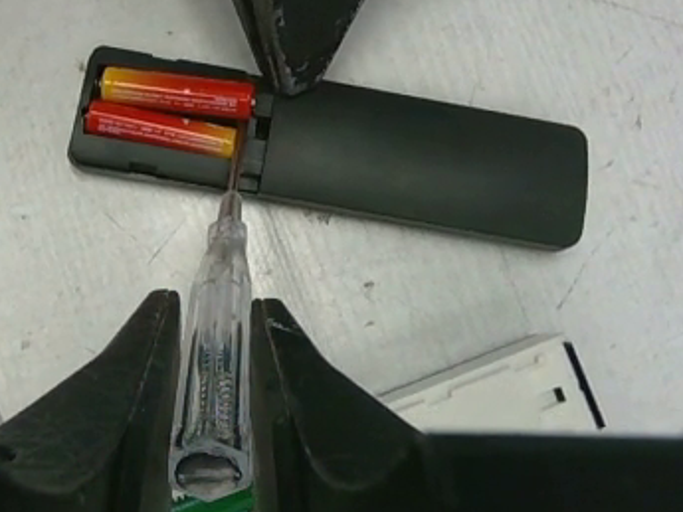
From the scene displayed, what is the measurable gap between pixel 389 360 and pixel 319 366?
0.128 m

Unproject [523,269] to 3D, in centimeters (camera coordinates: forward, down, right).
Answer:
(24.4, 0.4, 5.4)

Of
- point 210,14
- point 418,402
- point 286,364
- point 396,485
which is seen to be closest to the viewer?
point 396,485

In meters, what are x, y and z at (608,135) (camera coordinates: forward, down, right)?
(0.255, -0.038, 0.082)

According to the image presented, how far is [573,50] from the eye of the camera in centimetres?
25.6

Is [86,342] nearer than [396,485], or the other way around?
[396,485]

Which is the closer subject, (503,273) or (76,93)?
(76,93)

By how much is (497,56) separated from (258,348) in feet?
0.535

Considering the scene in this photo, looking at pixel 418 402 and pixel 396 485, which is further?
pixel 418 402

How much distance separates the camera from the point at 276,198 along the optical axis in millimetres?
222

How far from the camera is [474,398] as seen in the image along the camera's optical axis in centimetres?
21.2

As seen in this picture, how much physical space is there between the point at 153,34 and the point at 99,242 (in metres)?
0.066

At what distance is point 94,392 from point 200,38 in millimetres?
163

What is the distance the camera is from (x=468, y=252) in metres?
0.241

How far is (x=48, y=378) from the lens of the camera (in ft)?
0.696

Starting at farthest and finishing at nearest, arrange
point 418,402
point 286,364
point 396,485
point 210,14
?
point 210,14 → point 418,402 → point 286,364 → point 396,485

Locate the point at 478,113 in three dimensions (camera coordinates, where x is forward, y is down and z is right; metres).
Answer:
(0.235, -0.042, 0.039)

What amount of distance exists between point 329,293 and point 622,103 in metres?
0.112

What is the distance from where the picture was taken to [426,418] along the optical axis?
8.25 inches

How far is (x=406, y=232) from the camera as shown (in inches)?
9.38

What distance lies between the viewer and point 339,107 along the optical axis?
0.226 m

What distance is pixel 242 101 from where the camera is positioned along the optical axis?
0.713ft

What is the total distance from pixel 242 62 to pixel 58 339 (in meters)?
0.099
